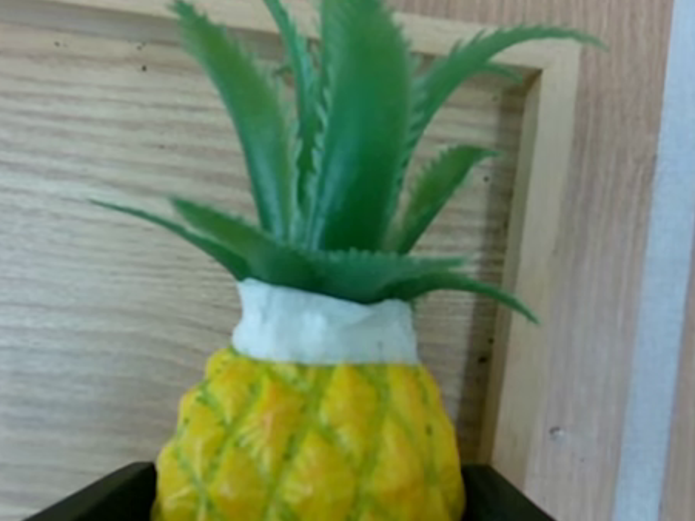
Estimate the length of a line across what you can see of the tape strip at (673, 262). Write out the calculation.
True size ≈ 1.2 cm
Edges: (645, 259), (690, 264)
Size in the image = √((690 − 645)² + (264 − 259)²) = 45 px
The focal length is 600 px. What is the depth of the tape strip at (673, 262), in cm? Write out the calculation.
Distance from the camera = focal length × true size ÷ size in the image = 600 × 1.2 ÷ 45 = 16.0 cm
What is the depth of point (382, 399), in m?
0.092
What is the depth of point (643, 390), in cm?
15.1
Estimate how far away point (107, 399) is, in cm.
14.4
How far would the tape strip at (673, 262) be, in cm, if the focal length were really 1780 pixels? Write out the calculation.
Distance from the camera = focal length × true size ÷ size in the image = 1780 × 1.2 ÷ 45 = 47.5 cm
